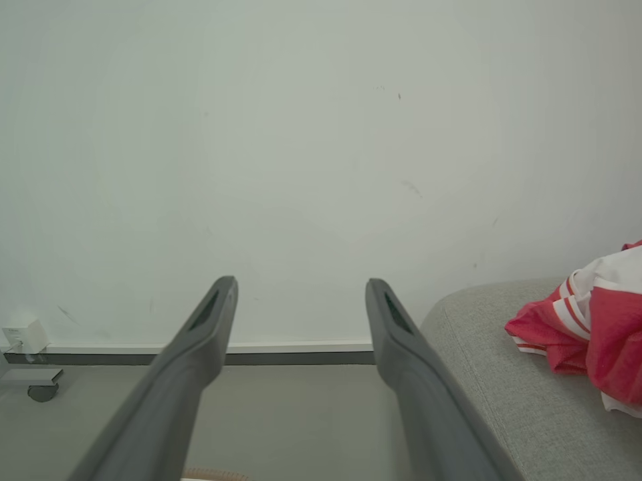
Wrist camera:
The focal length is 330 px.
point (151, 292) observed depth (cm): 77.8
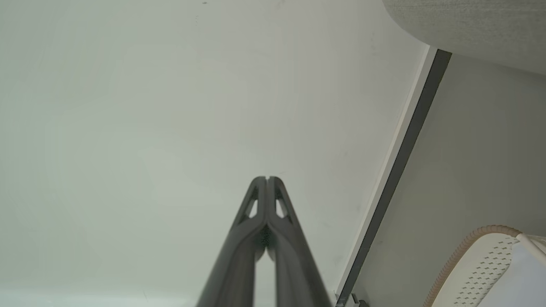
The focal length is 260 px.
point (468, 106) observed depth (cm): 59.6
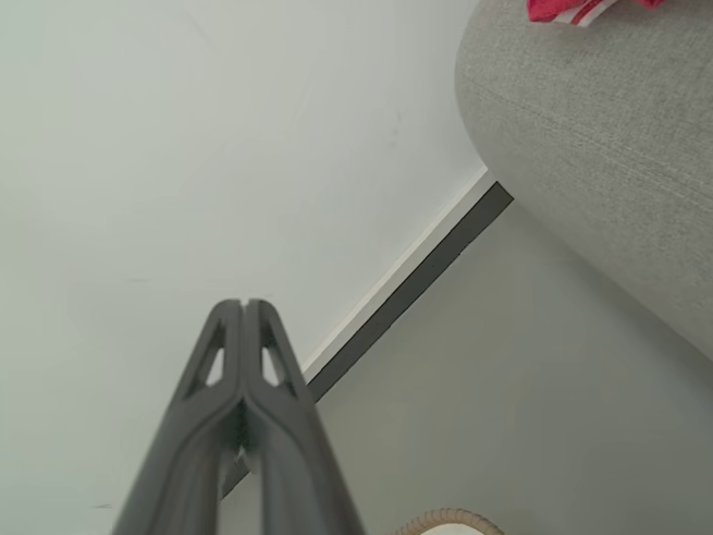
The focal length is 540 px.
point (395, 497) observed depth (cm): 71.1
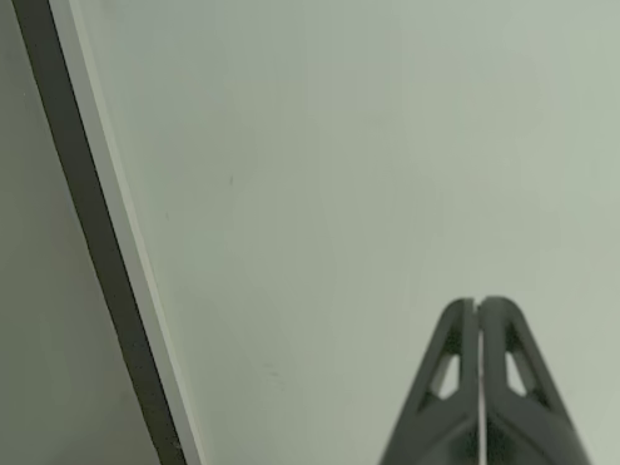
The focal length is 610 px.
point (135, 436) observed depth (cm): 95.2
